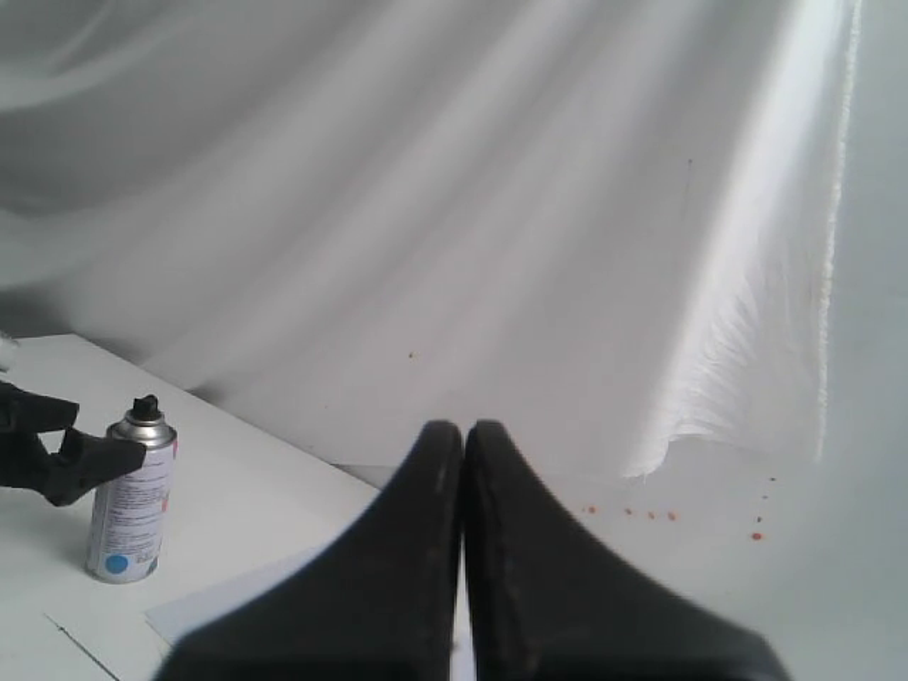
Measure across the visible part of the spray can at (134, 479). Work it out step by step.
Real size ~ 16.9 cm
Endpoints: (118, 582), (148, 396)
Apparent size = sqrt((148 - 118)**2 + (582 - 396)**2) = 188 px
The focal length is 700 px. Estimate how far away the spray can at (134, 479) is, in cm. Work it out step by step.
Distance from the camera = focal length * real size / apparent size = 700 * 16.9 / 188 = 62.9 cm
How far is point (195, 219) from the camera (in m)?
0.992
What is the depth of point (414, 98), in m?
0.791
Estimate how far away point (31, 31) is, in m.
1.077
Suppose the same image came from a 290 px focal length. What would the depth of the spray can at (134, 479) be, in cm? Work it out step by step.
Distance from the camera = focal length * real size / apparent size = 290 * 16.9 / 188 = 26.1 cm
